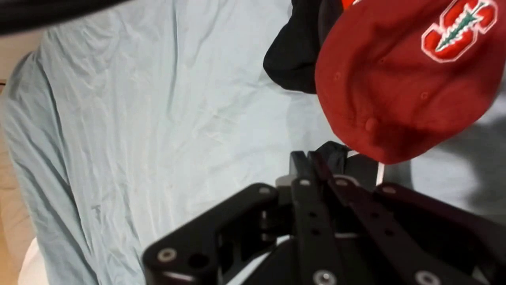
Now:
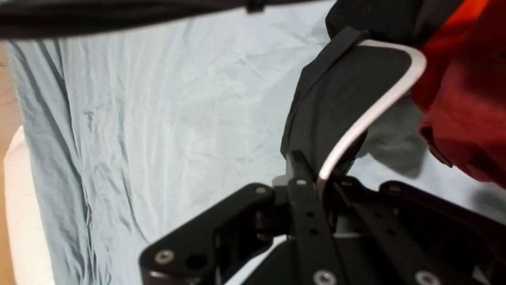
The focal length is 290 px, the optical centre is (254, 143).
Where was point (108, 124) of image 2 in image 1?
[115, 210]
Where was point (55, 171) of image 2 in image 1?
[70, 273]
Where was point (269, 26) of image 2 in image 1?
[228, 84]
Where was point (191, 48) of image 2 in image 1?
[174, 121]
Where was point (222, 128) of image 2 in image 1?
[213, 174]
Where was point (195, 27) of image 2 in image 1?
[174, 104]
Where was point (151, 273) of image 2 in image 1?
on the gripper
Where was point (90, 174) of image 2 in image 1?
[104, 266]
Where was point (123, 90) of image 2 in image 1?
[124, 175]
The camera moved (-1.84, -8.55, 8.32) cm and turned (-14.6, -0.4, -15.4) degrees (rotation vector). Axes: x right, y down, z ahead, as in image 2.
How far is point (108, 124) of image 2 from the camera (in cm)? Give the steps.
Match in image 1: (115, 210)
Lens distortion: small
With the camera's turn undone = (115, 210) rotated by (14.6, 0.4, 15.4) degrees = (116, 97)
Disparity in y = 97 − 124 = -27 px
Pixels from centre = 97 − 143 = -46 px
Depth = (focal length × move down − pixels from centre × move ahead) ÷ disparity = (290 × (-8.55) − (-46) × 8.32) ÷ (-27) = (-2479.5 − (-382.72)) ÷ (-27) = -2096.78 ÷ (-27) = 77.7 cm
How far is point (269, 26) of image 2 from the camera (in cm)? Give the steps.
Match in image 1: (228, 84)
Lens distortion: small
With the camera's turn undone = (228, 84) rotated by (14.6, 0.4, 15.4) degrees = (256, -3)
Disparity in y = -3 − 26 = -29 px
Pixels from centre = -3 − 143 = -146 px
Depth = (focal length × move down − pixels from centre × move ahead) ÷ disparity = (290 × (-8.55) − (-146) × 8.32) ÷ (-29) = (-2479.5 − (-1214.72)) ÷ (-29) = -1264.78 ÷ (-29) = 43.6 cm
